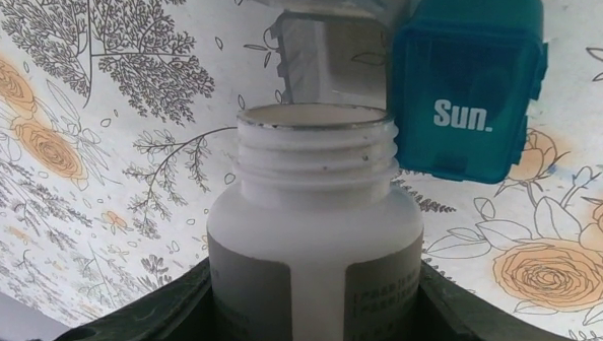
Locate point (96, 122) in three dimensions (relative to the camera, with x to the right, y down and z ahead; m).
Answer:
(-0.088, -0.021, 0.195)

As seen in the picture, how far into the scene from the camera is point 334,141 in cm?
8.0

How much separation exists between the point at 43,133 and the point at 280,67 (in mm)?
148

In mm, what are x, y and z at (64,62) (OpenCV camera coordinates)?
(-91, -42, 175)

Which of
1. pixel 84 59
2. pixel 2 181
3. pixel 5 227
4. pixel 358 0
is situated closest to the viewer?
pixel 358 0

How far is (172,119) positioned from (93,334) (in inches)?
4.45

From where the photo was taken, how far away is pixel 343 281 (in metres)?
0.08

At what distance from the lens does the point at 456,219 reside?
0.15 meters

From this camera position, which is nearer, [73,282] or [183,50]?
[183,50]

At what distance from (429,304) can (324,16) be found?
7.5 cm

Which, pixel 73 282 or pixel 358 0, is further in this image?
pixel 73 282

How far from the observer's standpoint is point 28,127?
0.727 ft

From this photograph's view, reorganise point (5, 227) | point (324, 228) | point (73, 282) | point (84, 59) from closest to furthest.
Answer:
1. point (324, 228)
2. point (84, 59)
3. point (5, 227)
4. point (73, 282)

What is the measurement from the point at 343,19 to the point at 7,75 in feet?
0.53

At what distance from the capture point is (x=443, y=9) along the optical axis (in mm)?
90

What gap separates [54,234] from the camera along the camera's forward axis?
0.31 meters

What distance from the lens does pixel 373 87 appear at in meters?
0.12

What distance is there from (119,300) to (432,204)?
312 millimetres

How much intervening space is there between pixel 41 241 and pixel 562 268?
1.133 feet

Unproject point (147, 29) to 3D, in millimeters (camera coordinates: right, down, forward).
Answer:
(-49, -45, 146)

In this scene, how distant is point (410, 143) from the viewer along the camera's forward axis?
0.10 metres

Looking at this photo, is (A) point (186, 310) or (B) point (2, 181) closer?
(A) point (186, 310)

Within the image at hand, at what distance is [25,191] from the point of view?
279 millimetres
